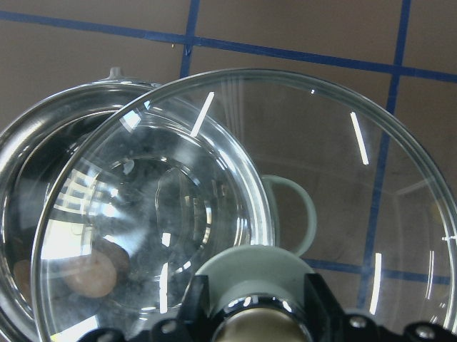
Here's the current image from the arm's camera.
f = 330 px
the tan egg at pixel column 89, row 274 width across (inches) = 1.2
